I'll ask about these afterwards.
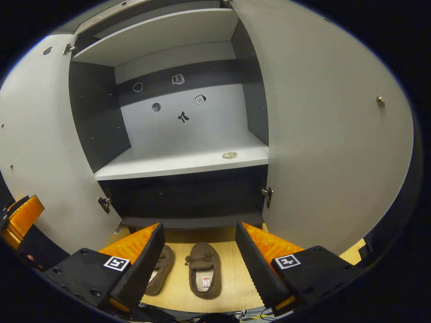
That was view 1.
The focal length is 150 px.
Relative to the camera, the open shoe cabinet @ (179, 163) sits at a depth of 12.8 in.
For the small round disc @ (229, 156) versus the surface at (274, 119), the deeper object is the small round disc @ (229, 156).
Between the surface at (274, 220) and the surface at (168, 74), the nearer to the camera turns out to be the surface at (274, 220).
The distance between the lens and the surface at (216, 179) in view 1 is 22.8 in.
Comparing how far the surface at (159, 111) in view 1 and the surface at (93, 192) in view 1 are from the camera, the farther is the surface at (159, 111) in view 1.
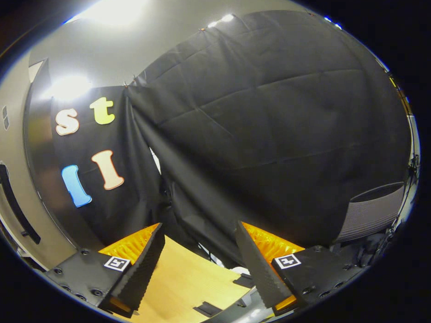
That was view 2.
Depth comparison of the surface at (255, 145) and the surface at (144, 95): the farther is the surface at (144, 95).
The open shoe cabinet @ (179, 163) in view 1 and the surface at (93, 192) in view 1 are 10.5 in apart.
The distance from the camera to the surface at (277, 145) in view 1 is 10.0 in.
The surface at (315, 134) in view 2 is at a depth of 17.5 in.
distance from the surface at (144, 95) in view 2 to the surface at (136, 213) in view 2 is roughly 40.4 in
